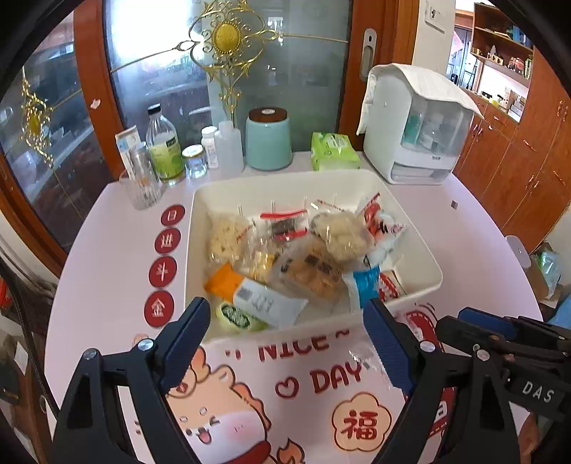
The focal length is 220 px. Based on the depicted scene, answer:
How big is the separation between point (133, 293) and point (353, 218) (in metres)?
0.377

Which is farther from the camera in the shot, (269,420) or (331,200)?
(331,200)

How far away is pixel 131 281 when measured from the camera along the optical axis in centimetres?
31.3

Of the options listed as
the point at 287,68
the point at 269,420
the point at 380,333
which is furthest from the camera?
the point at 287,68

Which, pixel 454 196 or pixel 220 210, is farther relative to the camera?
pixel 454 196

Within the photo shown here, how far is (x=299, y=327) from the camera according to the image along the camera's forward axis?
0.199 metres

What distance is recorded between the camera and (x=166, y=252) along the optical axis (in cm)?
35.4

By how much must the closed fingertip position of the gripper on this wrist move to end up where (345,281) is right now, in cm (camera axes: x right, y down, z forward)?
(7.5, 1.3, 12.8)

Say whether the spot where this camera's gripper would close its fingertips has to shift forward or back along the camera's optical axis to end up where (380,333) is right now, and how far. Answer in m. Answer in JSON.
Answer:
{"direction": "back", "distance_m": 0.041}

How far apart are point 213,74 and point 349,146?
372 millimetres

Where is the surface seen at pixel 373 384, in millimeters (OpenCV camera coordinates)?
(119, 188, 228)

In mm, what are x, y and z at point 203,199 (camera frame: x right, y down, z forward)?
(-133, -70, 340)

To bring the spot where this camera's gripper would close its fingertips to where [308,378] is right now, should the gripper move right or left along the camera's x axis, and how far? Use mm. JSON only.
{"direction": "right", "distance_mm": 31}

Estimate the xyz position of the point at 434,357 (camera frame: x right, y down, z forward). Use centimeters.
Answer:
(5.7, 4.4, 6.0)

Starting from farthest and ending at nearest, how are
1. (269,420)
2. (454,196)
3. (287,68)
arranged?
(454,196) → (287,68) → (269,420)

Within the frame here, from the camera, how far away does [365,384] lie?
229 mm

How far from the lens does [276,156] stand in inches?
18.71

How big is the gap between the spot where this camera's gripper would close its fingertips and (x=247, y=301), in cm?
14.4

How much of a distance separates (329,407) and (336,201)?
0.349 meters

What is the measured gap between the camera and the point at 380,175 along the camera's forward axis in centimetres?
51.9

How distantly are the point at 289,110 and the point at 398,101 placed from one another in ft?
0.944

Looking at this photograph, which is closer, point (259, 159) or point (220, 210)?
point (220, 210)

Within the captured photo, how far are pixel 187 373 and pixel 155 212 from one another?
0.338 metres

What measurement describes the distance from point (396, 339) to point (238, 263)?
26.3cm

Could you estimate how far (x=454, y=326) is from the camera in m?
0.103

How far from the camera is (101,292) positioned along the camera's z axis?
0.293 metres

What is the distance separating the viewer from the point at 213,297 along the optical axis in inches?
11.15
